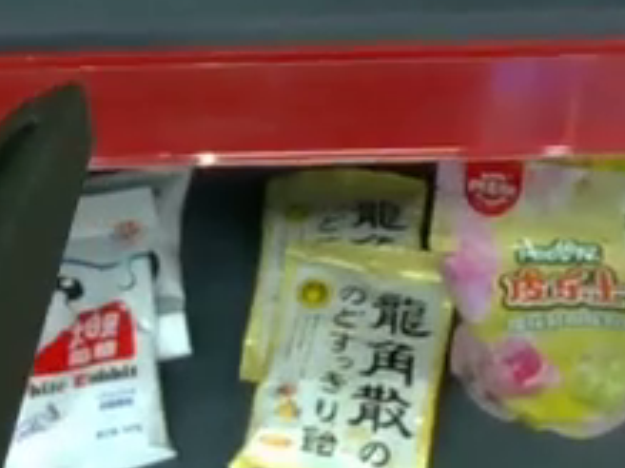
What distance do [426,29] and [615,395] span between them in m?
0.443

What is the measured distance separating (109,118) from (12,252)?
213 millimetres

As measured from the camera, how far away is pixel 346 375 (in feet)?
2.286

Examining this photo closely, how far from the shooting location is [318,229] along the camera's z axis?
0.754 metres

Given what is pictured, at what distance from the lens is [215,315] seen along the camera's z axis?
29.77 inches

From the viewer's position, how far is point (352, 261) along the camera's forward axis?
734 mm

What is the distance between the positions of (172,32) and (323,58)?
5.1cm

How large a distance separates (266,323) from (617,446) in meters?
0.276

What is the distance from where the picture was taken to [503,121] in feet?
1.000

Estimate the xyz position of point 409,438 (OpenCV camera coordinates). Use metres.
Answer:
(0.070, 0.144, 0.676)

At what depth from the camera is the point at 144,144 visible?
12.28 inches

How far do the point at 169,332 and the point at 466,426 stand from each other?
0.233 meters

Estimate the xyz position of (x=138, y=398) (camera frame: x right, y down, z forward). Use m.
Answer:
(-0.123, 0.116, 0.691)

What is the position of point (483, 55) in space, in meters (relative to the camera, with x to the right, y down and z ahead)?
(0.055, -0.058, 0.294)

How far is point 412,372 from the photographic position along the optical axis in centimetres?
70.1

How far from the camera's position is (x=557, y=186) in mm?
570

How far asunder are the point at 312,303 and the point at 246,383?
7.7 cm

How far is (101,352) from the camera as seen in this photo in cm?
70.1
